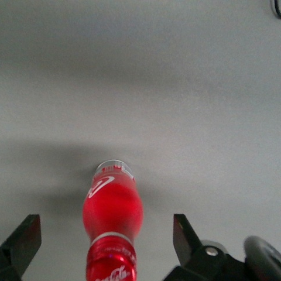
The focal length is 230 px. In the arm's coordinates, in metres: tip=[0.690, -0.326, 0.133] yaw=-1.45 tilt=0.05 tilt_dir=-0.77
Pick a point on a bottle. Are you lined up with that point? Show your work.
Bottle: at (111, 231)
Spot straight below the gripper: (104, 218)
Offset right in the picture ≈ 0.004 m
Offset up in the picture ≈ 0.002 m
Picture right, in the arm's axes = (cos(yaw), sin(yaw)) = (cos(-1.45), sin(-1.45)) = (0.121, -0.993)
Picture up, in the arm's axes = (-sin(yaw), cos(yaw)) = (0.993, 0.121)
Move = offset right · picture right + offset up · picture up = 0.004 · (0.121, -0.993) + 0.002 · (0.993, 0.121) = (0.002, -0.004) m
Goal = tip + move = (0.690, -0.326) + (0.002, -0.004) = (0.692, -0.330) m
Distance to move = √(0.002² + (-0.004)²) = 0.004 m
Lined up (within 0.02 m)? 0.004 < 0.02, so yes
